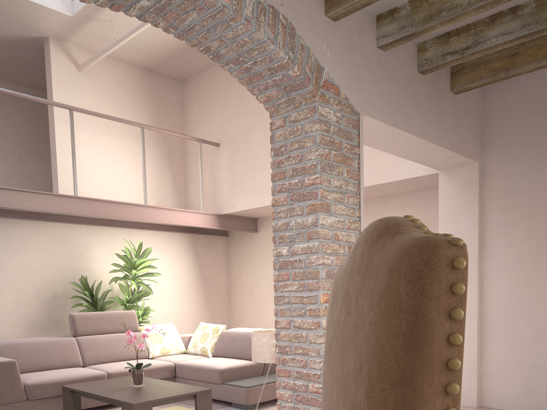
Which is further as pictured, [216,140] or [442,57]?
[216,140]

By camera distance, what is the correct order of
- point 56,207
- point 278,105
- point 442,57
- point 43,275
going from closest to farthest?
point 278,105
point 442,57
point 56,207
point 43,275

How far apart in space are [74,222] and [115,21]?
2.35 metres

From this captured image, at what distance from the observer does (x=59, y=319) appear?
6187 mm

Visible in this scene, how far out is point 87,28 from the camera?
22.1 ft

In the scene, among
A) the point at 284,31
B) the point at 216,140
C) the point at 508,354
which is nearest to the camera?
the point at 284,31

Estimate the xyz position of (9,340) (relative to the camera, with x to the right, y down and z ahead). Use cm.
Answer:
(-263, 133, 496)

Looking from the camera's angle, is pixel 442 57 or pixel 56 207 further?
pixel 56 207

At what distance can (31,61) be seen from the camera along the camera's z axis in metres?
7.56

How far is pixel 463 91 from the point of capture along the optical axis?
4438mm

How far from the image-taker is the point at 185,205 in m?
7.95

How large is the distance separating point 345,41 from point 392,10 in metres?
0.44

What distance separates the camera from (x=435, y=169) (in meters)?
5.13

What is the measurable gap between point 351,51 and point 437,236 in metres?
2.95

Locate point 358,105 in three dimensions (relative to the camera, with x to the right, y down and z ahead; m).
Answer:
(0.54, -0.61, 3.46)

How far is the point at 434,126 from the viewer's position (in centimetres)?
419

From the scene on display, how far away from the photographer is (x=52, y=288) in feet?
20.4

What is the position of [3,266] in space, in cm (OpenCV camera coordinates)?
(-307, 70, 588)

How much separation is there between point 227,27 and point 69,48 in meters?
4.89

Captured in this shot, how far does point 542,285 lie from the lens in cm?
425

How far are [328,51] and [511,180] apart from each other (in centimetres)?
229

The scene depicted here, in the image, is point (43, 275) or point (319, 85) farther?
point (43, 275)

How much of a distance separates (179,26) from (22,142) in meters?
6.17
